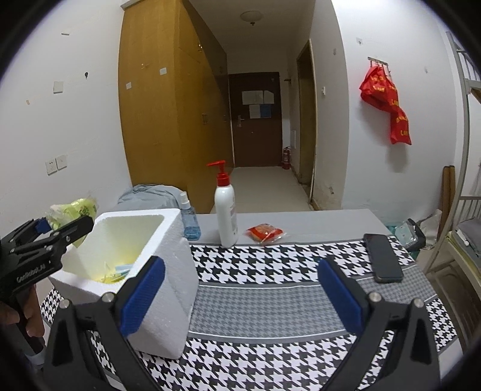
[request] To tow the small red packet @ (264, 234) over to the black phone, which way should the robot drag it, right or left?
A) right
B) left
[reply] A
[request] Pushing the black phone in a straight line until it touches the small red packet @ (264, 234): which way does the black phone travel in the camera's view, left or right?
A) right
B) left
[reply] B
